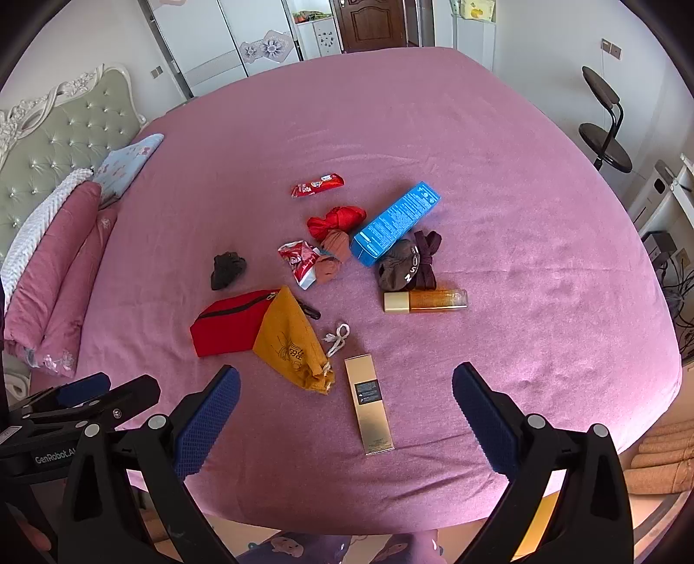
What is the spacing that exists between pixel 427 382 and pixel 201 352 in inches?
14.37

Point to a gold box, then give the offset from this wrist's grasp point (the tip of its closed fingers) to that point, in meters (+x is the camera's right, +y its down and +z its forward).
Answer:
[369,404], offset (0.027, 0.099, 0.171)

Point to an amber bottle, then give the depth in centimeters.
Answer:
(426,300), 35.9 centimeters

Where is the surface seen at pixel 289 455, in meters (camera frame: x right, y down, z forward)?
(-0.078, 0.226, 0.312)

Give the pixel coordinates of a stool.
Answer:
[605,143]

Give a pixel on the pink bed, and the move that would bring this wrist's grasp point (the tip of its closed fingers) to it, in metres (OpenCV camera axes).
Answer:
(542, 217), offset (0.383, -0.181, 0.272)

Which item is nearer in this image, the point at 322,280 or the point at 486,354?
the point at 486,354

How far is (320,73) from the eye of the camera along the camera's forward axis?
2.889 feet

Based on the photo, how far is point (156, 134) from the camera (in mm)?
899

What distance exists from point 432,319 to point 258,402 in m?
0.284

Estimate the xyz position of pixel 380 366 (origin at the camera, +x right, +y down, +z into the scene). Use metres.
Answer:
(0.048, 0.103, 0.354)

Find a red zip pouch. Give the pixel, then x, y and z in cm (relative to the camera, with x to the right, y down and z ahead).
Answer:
[230,323], at (-18.9, 5.3, 40.8)

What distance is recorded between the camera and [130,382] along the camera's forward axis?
0.106m

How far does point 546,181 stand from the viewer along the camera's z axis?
437 mm

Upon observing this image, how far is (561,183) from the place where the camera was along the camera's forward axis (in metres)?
0.430

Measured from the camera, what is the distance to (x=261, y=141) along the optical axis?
668 mm

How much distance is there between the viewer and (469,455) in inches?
10.56

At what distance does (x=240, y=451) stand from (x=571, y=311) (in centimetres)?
56.5

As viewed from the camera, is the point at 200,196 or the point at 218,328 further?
the point at 200,196

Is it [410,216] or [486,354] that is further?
[410,216]

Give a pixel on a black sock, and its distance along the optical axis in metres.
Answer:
(228, 269), 0.440 metres

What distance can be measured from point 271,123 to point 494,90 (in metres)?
0.825

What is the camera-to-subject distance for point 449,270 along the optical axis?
15.57 inches
